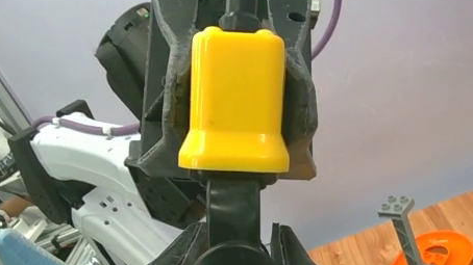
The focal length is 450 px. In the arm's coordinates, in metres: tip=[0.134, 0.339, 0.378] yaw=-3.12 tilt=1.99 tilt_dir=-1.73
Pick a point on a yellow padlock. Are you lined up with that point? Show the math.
Yellow padlock: pixel (234, 101)
Spot straight below the gripper: below the image
Error right in the image ≈ 0.022 m
Error up in the image ≈ -0.024 m, ignoring height (the point only appears above the landing spot because of the viewpoint)
Image right, in the arm's axes = (cos(yaw), sin(yaw)) = (cos(-3.12), sin(-3.12)) = (-1.000, -0.022)
Image up, in the arm's axes = (-sin(yaw), cos(yaw)) = (0.022, -1.000)
Move = error right × image right + error up × image up = 0.022 × (-1.000, -0.022) + (-0.024) × (0.022, -1.000) = (-0.023, 0.024) m
Target = tip + move = (0.134, 0.339) + (-0.023, 0.024) = (0.111, 0.363) m
Length of the move = √((-0.023)² + 0.024²) = 0.033 m
Lined up (within 0.02 m)? 0.033 ≥ 0.02, so no
